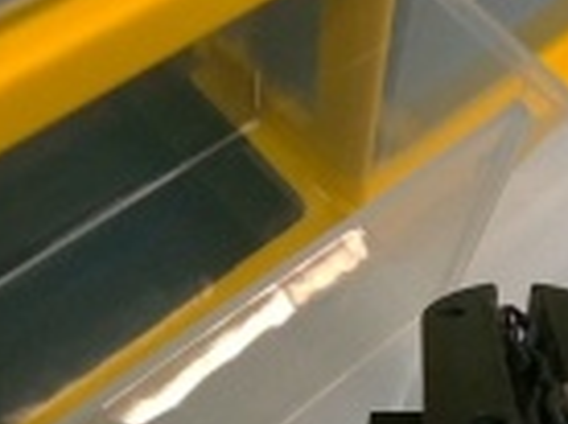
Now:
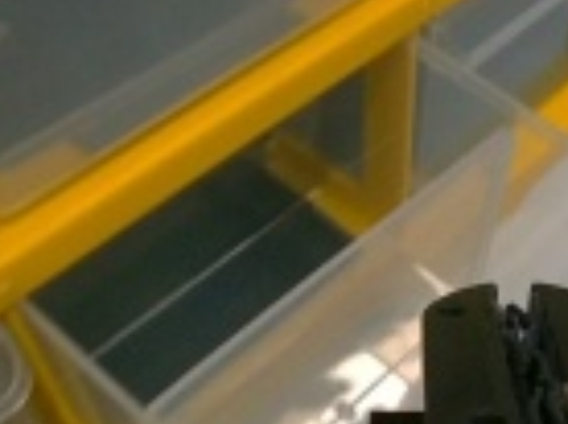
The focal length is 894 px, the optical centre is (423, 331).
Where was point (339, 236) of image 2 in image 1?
[282, 187]
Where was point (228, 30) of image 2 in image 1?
out of view
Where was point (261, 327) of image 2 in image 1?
[92, 410]
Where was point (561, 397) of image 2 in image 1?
on the gripper
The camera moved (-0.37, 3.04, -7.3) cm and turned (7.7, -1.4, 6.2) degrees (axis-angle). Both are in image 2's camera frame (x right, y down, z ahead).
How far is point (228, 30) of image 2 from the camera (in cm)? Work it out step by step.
Match in image 1: out of view, so can't triangulate
Depth: about 18.3 cm
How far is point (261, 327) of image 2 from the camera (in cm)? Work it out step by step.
Match in image 1: (92, 410)
Lens distortion: small
Without the rotation = (92, 410) rotated by (-7.7, 1.4, -6.2) degrees = (126, 567)
Shift in y = 567 - 327 = 240 px
Pixels from centre = 567 - 331 = 236 px
Depth = (focal length * move down - pixels from centre * move ahead) / shift = (894 * 3.04 - 236 * (-7.3)) / 240 = (2717.76 - (-1722.8)) / 240 = 4440.56 / 240 = 18.5 cm
